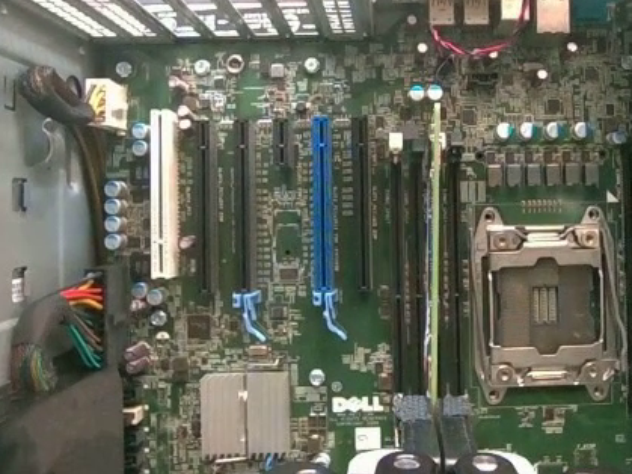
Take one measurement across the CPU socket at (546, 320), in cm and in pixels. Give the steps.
Real size ≈ 8.5 cm
Opposite edges: (544, 225), (548, 385)
Size in the image = √((548 - 544)² + (385 - 225)²) = 160 px
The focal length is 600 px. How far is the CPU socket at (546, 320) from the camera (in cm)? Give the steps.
Distance = focal length × real size / size in the image = 600 × 8.5 / 160 = 31.9 cm
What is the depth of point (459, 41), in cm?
32.4
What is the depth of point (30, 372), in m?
0.244
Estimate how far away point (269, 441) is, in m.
0.309
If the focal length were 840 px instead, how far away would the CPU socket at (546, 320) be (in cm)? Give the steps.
Distance = focal length × real size / size in the image = 840 × 8.5 / 160 = 44.6 cm
